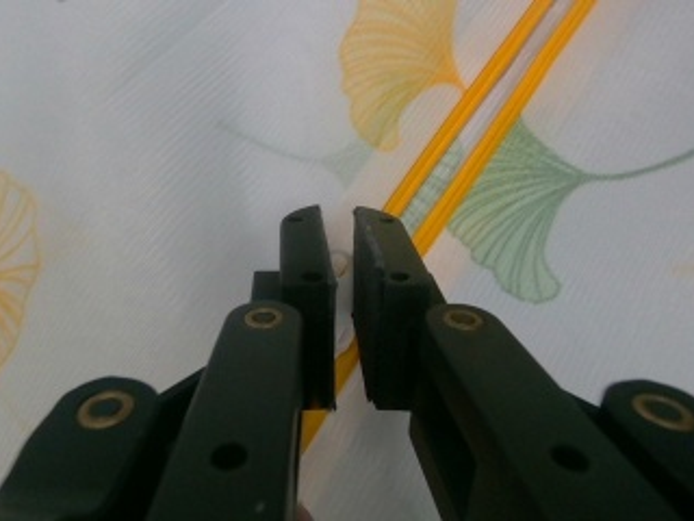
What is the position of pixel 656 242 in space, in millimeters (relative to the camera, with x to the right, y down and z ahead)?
(74, -4, 119)

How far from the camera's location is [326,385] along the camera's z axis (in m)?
0.084

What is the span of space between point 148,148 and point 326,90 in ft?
0.158

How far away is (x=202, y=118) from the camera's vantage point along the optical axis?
119 millimetres

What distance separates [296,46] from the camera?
125 millimetres

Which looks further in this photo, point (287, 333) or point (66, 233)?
point (66, 233)

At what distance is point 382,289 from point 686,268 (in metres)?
0.085

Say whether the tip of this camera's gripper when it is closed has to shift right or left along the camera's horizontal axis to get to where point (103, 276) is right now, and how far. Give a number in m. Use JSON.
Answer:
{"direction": "left", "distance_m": 0.059}

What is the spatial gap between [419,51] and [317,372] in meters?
0.090

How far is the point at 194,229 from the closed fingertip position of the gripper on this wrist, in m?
0.039

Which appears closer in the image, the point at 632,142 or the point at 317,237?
the point at 317,237

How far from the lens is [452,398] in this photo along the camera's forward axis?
64 mm

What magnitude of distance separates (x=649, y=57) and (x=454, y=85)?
0.053m

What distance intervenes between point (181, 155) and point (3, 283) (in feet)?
0.174

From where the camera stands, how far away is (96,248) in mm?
109

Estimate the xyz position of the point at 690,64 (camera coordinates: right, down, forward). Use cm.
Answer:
(9.0, -5.2, 13.1)

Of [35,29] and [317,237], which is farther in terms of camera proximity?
[35,29]

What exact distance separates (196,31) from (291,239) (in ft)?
0.246

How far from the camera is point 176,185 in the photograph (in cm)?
11.4

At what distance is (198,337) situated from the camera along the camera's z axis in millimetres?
107

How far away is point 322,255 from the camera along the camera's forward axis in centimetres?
8.4

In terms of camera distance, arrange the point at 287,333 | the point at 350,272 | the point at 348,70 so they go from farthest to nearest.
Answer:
the point at 348,70 > the point at 350,272 > the point at 287,333

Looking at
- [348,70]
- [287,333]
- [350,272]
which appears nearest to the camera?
[287,333]

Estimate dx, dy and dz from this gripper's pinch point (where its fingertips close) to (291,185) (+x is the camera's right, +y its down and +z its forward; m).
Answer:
(-0.014, -0.021, 0.004)

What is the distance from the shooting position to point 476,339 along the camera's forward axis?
0.070 metres

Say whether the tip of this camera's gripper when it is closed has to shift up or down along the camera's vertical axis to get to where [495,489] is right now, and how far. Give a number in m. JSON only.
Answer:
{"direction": "down", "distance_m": 0.024}

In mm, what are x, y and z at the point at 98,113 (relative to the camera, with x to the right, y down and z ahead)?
(-65, -38, 117)
